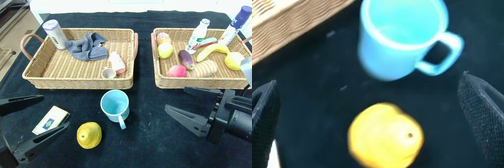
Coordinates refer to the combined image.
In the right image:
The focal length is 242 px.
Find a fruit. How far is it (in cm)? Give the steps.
Location: (386, 139)
Edge pixels: (355, 118), (413, 161)
Apparent size = √((413 − 355)² + (161 − 118)²) = 72 px
Real size ≈ 7.1 cm
Distance = focal length × real size ÷ apparent size = 242 × 7.1 ÷ 72 = 23.9 cm
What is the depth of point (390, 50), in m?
0.230
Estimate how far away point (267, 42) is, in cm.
28.9
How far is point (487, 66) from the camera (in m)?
0.324
